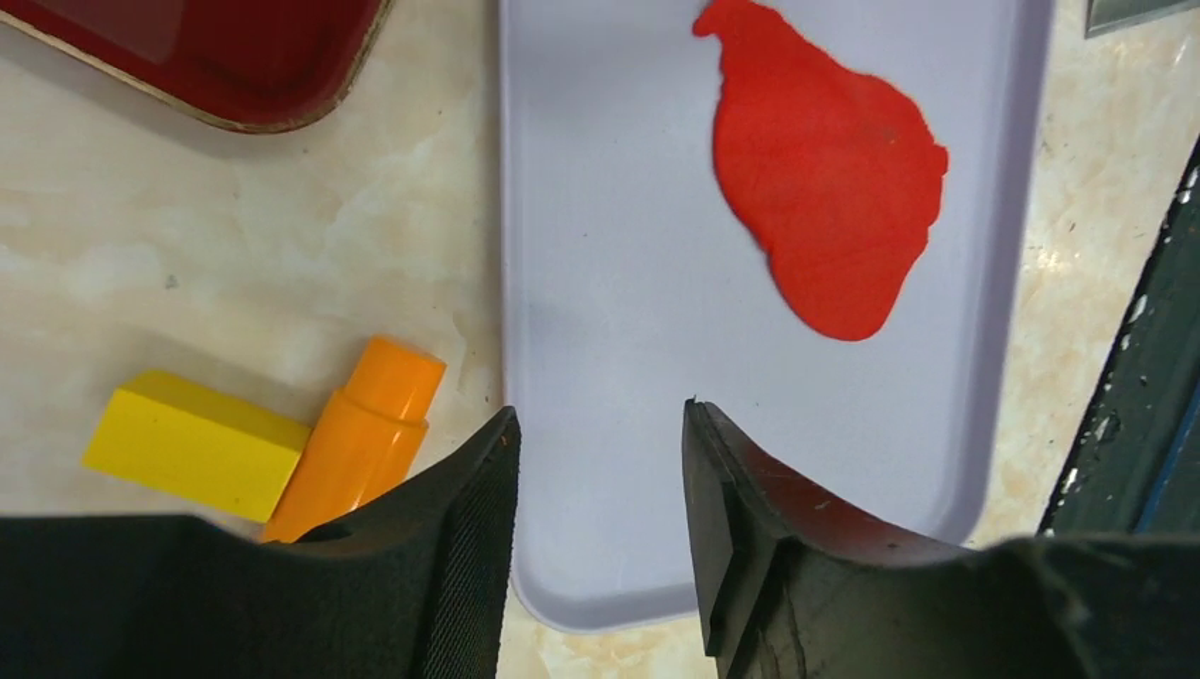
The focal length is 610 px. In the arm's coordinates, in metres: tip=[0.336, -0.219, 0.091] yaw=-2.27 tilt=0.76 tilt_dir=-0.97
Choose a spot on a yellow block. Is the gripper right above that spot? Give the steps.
Yellow block: at (186, 439)
Where the gripper would land: (558, 362)
Error right in the picture ≈ -0.110 m
Error up in the picture ≈ -0.012 m
Picture right, in the arm's axes = (cos(yaw), sin(yaw)) = (cos(-2.27), sin(-2.27)) = (-0.644, -0.765)
Picture up, in the arm's axes = (-sin(yaw), cos(yaw)) = (0.765, -0.644)
Move = error right · picture right + error up · picture up = -0.110 · (-0.644, -0.765) + (-0.012) · (0.765, -0.644) = (0.062, 0.092) m
Target = tip + move = (0.336, -0.219) + (0.062, 0.092) = (0.398, -0.127) m
Length of the move = √(0.062² + 0.092²) = 0.111 m
Lined up (within 0.02 m)? 0.111 ≥ 0.02, so no
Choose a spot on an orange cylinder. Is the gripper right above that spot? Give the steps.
Orange cylinder: at (368, 432)
Where the gripper would land: (558, 362)
Error right in the picture ≈ -0.062 m
Error up in the picture ≈ -0.013 m
Picture right, in the arm's axes = (cos(yaw), sin(yaw)) = (cos(-2.27), sin(-2.27)) = (-0.644, -0.765)
Picture up, in the arm's axes = (-sin(yaw), cos(yaw)) = (0.765, -0.644)
Move = error right · picture right + error up · picture up = -0.062 · (-0.644, -0.765) + (-0.013) · (0.765, -0.644) = (0.030, 0.056) m
Target = tip + move = (0.336, -0.219) + (0.030, 0.056) = (0.366, -0.163) m
Length of the move = √(0.030² + 0.056²) = 0.064 m
Lined up (within 0.02 m)? 0.064 ≥ 0.02, so no
